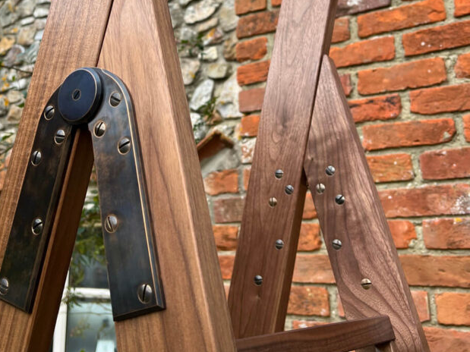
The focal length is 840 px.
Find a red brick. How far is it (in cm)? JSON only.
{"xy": [408, 133], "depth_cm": 184.6}
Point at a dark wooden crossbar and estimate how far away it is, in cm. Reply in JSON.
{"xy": [310, 344], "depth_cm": 115.8}
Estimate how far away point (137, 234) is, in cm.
104.1
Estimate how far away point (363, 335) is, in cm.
122.6
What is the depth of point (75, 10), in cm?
112.4
